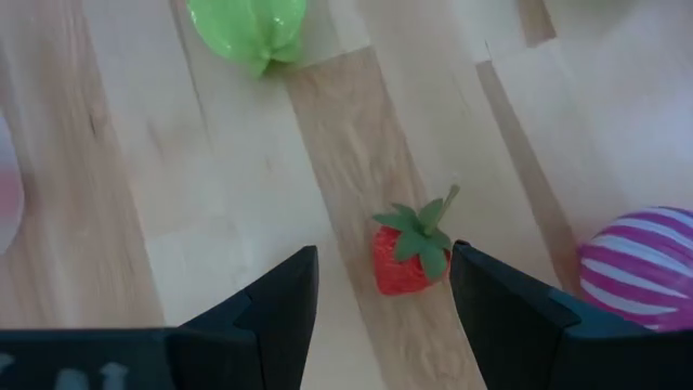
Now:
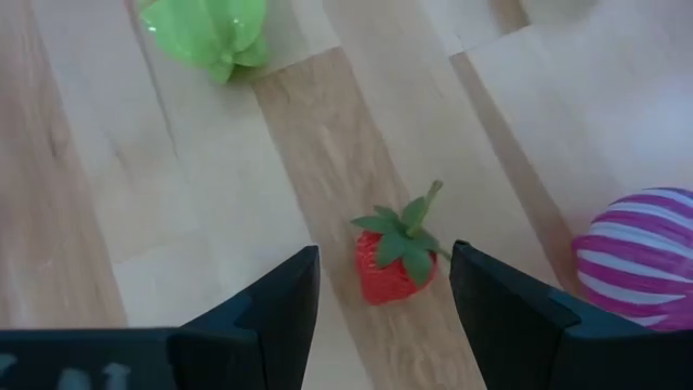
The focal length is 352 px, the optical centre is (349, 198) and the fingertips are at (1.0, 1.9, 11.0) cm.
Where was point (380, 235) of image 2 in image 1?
[398, 232]
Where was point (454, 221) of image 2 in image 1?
[467, 222]
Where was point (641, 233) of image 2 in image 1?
[643, 248]
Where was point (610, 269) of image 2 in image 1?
[611, 279]
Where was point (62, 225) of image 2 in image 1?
[98, 199]
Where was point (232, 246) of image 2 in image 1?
[256, 231]
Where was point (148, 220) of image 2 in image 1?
[179, 200]
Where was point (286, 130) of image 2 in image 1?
[314, 124]
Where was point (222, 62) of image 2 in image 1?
[260, 57]
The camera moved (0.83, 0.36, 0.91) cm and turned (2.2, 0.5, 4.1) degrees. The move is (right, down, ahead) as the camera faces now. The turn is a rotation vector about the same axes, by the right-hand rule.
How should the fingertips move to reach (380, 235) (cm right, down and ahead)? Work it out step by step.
Match in image 1: (398, 232)
Lens distortion: small
Without the rotation = (398, 232) rotated by (-2.2, -0.5, -4.1) degrees = (398, 242)
Parallax in x = 398 − 380 = 18 px
Pixels from centre = 398 − 349 = 49 px
Depth = (focal length × move right − pixels from centre × move ahead) ÷ parallax = (352 × 0.83 − 49 × 0.91) ÷ 18 = (292.16 − 44.59) ÷ 18 = 247.57 ÷ 18 = 13.8 cm
Right of the camera = (x − centre x) × depth ÷ focal length = (380 − 349) × 13.8 ÷ 352 = 1.2 cm
Down from the camera = (y − centre y) × depth ÷ focal length = (235 − 198) × 13.8 ÷ 352 = 1.5 cm
Offset = (right, down, depth) − fingertips = (1.2, 1.5, 13.8) − (1.0, 1.9, 11.0) = (0.2, -0.4, 2.8) cm
Between the fingers? no
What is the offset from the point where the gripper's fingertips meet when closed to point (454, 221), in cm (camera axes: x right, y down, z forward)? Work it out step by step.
Match in image 1: (467, 222)
Lens distortion: small
Without the rotation = (467, 222) rotated by (-2.2, -0.5, -4.1) degrees = (466, 227)
Parallax in x = 466 − 454 = 12 px
Pixels from centre = 466 − 349 = 117 px
Depth = (focal length × move right − pixels from centre × move ahead) ÷ parallax = (352 × 0.83 − 117 × 0.91) ÷ 12 = (292.16 − 106.47) ÷ 12 = 185.69 ÷ 12 = 15.5 cm
Right of the camera = (x − centre x) × depth ÷ focal length = (454 − 349) × 15.5 ÷ 352 = 4.6 cm
Down from the camera = (y − centre y) × depth ÷ focal length = (221 − 198) × 15.5 ÷ 352 = 1.0 cm
Offset = (right, down, depth) − fingertips = (4.6, 1.0, 15.5) − (1.0, 1.9, 11.0) = (3.6, -0.9, 4.5) cm
Between the fingers? no
